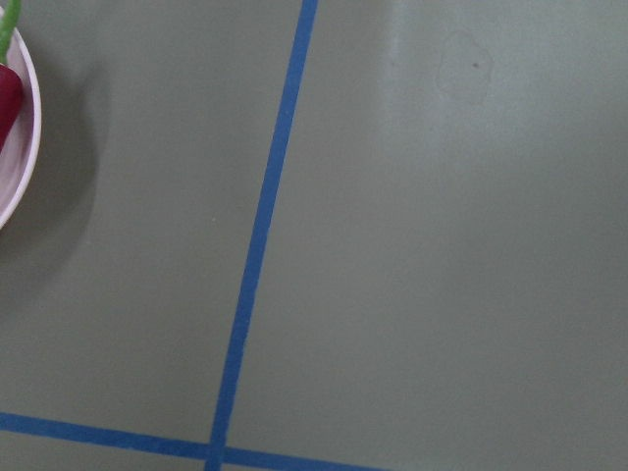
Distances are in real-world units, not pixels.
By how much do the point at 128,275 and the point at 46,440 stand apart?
105 mm

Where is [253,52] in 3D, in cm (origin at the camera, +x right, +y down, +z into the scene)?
(-3.9, -11.8, 29.1)

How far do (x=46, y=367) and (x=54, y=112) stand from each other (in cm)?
15.1

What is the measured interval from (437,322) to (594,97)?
197 mm

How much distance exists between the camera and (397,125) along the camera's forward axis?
30.2 cm

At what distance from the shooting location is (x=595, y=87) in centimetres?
32.3

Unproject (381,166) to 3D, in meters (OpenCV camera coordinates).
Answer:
(0.044, -0.047, 0.299)

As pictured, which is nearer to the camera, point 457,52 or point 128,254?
point 128,254

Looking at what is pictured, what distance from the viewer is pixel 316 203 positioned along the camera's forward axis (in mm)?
292

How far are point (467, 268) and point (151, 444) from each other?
227mm

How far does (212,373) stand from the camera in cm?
27.8

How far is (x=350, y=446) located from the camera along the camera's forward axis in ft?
0.945

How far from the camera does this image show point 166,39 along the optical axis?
28.4 cm

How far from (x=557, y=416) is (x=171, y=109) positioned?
1.067 feet

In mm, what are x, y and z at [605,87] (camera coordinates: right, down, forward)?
(209, -107, 324)

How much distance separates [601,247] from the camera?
31.9 cm

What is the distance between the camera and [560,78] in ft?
1.049

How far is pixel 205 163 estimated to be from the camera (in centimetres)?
28.3

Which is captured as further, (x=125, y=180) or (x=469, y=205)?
(x=469, y=205)

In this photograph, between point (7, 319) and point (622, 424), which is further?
point (622, 424)

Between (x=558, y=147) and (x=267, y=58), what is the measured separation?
209 mm
